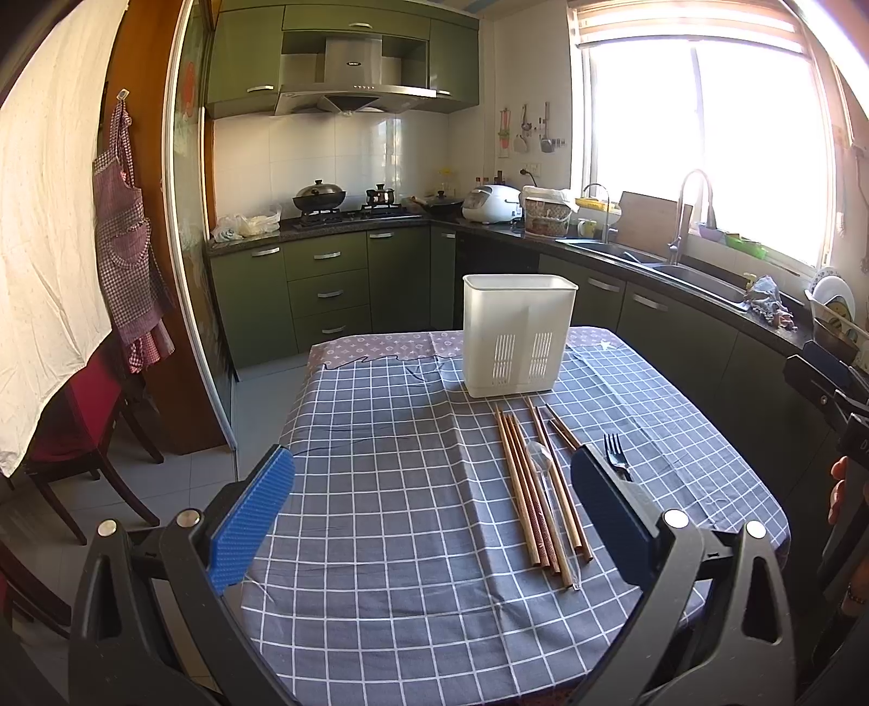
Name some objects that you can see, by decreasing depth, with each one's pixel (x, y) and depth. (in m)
- white rice cooker: [486, 203]; 1.572 m
- wooden cutting board: [646, 223]; 1.205 m
- dish rack: [516, 326]; 0.406 m
- black fork: [615, 453]; 0.347 m
- wooden chopstick: [519, 493]; 0.305 m
- wooden chopstick: [567, 510]; 0.279 m
- wooden chopstick: [547, 555]; 0.241 m
- wooden chopstick: [567, 580]; 0.214 m

